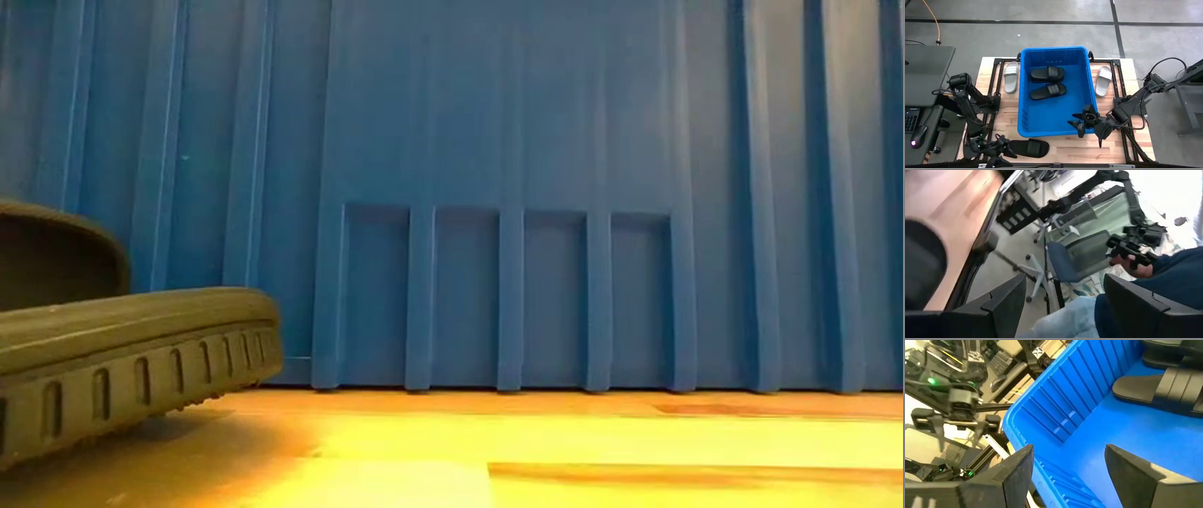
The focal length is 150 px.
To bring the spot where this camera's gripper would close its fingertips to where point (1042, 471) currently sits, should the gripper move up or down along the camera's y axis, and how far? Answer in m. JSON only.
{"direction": "down", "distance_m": 0.051}

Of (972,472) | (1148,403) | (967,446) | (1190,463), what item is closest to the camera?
(1190,463)

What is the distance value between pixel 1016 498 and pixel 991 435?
58.0cm

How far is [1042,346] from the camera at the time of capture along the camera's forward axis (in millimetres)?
571

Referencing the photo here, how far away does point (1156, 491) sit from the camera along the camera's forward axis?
59mm

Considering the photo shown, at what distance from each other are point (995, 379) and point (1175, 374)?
88.7cm

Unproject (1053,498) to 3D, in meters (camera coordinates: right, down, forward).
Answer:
(-0.004, 0.090, 0.181)

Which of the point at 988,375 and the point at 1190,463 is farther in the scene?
the point at 988,375

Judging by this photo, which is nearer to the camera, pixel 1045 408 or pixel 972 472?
pixel 1045 408

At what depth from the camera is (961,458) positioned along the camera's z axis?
5.483ft

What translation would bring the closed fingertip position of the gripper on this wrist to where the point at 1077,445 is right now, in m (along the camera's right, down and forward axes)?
(0.049, 0.043, 0.333)

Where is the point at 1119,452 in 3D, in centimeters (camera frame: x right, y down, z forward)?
(3.8, 1.7, 9.0)

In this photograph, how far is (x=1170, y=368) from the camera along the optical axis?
35.0 centimetres

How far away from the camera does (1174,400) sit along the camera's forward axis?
1.031 feet

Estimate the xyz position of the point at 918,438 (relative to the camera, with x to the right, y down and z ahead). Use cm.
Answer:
(-129.3, 13.1, 139.1)

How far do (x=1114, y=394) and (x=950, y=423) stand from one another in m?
0.445

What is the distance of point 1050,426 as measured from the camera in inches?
16.62

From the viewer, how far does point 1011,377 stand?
2.872 ft

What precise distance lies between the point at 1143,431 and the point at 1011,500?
0.372 metres

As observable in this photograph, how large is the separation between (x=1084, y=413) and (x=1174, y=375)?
0.233 m

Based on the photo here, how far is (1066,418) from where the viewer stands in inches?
17.28

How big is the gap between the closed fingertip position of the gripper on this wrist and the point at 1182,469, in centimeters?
29.1

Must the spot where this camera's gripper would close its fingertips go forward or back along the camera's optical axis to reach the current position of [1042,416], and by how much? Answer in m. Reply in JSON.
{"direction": "forward", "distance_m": 0.282}

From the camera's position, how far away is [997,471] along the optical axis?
0.066 m

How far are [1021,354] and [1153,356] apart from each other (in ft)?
2.232

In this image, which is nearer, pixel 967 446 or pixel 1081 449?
pixel 1081 449

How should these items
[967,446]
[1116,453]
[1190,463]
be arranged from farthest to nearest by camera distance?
[967,446] > [1190,463] > [1116,453]
